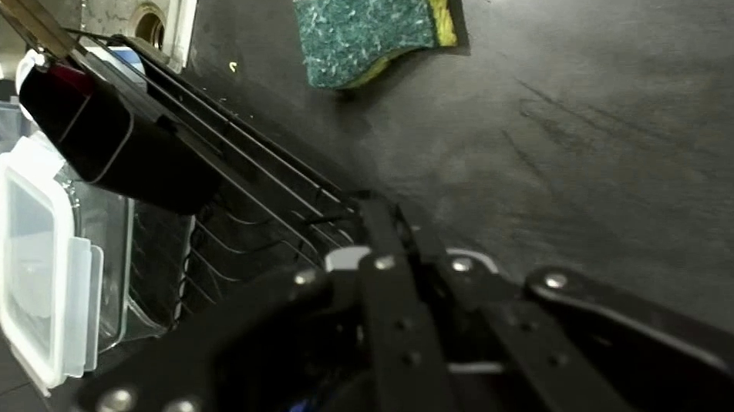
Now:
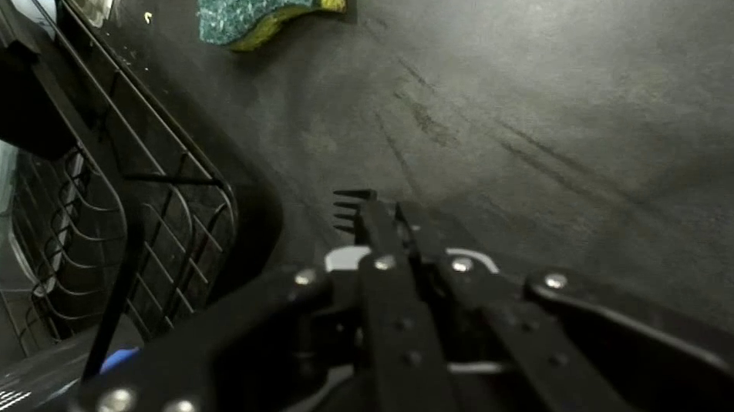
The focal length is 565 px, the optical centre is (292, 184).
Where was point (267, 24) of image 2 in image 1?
[379, 64]
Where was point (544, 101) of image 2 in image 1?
[677, 105]
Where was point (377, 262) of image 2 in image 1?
on the gripper
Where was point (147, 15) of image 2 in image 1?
[232, 64]
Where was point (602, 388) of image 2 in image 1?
on the gripper
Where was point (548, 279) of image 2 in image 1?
on the gripper
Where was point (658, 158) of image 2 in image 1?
out of view
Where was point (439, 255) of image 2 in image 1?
on the gripper
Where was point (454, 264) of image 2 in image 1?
on the gripper
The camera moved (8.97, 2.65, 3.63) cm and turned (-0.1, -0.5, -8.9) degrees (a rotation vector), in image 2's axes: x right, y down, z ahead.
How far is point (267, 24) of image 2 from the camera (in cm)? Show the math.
Match in image 1: (379, 64)
Lens distortion: small
Without the rotation = (379, 64) rotated by (0.1, 0.5, 8.9) degrees = (402, 78)
Shift in x = 402 − 267 = 135 px
Pixels from centre = 402 − 292 = 110 px
Depth = (focal length × move right − pixels from centre × move ahead) / shift = (565 × 8.97 − 110 × 3.63) / 135 = (5068.05 − 399.3) / 135 = 4668.75 / 135 = 34.6 cm
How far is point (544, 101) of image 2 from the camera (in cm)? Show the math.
Match in image 1: (677, 105)
Lens distortion: small
Without the rotation = (677, 105) rotated by (0.1, 0.5, 8.9) degrees = (692, 165)
Shift in x = 692 − 544 = 148 px
Pixels from centre = 692 − 292 = 400 px
Depth = (focal length × move right − pixels from centre × move ahead) / shift = (565 × 8.97 − 400 × 3.63) / 148 = (5068.05 − 1452) / 148 = 3616.05 / 148 = 24.4 cm
